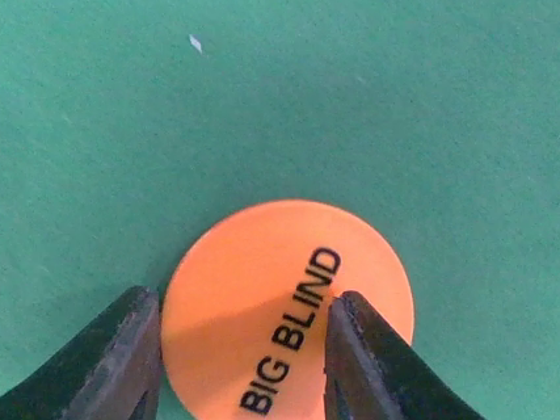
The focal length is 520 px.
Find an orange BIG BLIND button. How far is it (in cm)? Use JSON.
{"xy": [252, 290], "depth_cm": 9.3}
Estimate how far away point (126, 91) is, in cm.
9.2
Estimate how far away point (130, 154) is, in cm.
9.3
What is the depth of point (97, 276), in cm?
9.4
